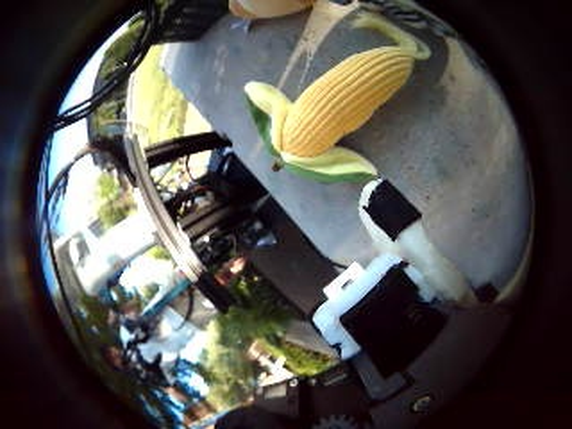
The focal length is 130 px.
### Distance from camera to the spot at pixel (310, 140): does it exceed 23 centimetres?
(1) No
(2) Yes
(1)

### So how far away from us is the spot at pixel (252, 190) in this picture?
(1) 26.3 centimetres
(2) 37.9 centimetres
(2)

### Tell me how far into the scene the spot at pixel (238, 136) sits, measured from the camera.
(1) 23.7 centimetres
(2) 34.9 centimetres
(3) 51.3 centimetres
(1)

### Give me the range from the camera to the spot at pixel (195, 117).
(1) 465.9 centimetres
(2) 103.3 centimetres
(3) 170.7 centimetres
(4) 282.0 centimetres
(2)

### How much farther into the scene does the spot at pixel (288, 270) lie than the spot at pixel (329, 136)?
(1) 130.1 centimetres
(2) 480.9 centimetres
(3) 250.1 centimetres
(1)

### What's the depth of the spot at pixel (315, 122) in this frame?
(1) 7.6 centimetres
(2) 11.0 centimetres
(2)

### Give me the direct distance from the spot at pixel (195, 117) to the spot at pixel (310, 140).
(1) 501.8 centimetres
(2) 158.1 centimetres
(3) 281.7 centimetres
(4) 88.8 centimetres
(2)

